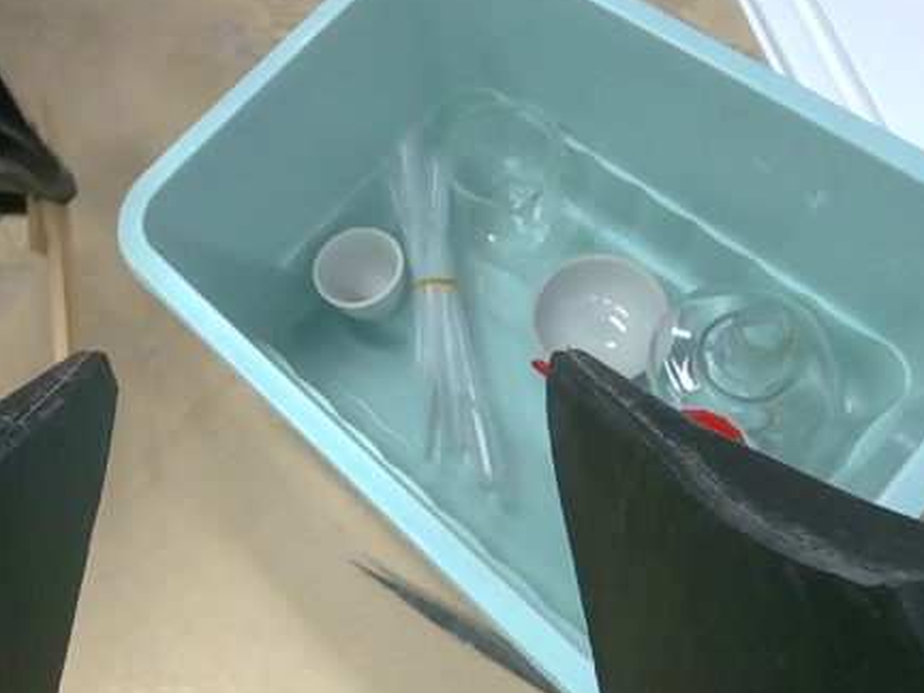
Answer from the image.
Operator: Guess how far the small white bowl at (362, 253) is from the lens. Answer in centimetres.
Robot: 47.3 centimeters
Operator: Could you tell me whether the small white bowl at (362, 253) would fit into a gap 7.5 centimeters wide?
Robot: Yes
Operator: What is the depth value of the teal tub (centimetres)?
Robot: 39.0 centimeters
